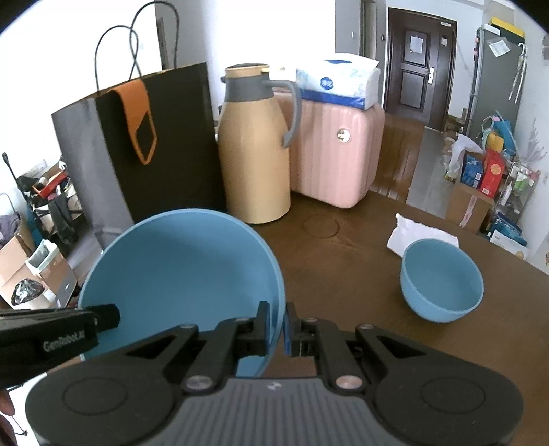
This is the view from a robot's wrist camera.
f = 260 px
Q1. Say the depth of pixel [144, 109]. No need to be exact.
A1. 24 centimeters.

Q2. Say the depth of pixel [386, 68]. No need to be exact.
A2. 331 centimeters.

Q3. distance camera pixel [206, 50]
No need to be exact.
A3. 266 centimeters.

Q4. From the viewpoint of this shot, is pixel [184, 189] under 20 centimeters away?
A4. No.

